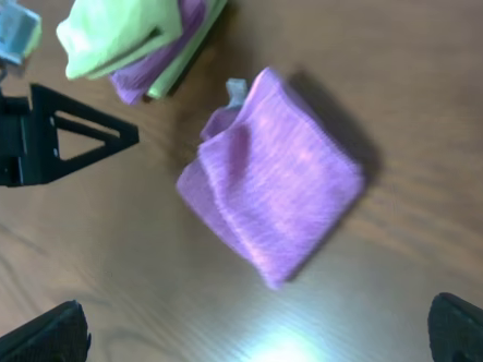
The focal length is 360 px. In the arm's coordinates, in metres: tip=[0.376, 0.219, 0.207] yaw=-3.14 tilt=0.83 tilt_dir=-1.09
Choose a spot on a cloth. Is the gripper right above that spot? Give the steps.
Cloth: at (269, 185)
Spot straight below the gripper: (373, 308)
Gap right in the image: about -0.074 m
Gap up in the image: about 0.102 m
Image right, in the arm's axes = (cos(yaw), sin(yaw)) = (cos(-3.14), sin(-3.14)) = (-1.000, -0.002)
Image up, in the arm's axes = (-sin(yaw), cos(yaw)) = (0.002, -1.000)
Move = gap right * image right + gap up * image up = -0.074 * (-1.000, -0.002) + 0.102 * (0.002, -1.000) = (0.074, -0.102) m
Target = tip + move = (0.376, 0.219) + (0.074, -0.102) = (0.450, 0.117) m
Distance to move = sqrt(0.074^2 + (-0.102)^2) = 0.126 m
Lined up (within 0.02 m)? 0.126 >= 0.02, so no
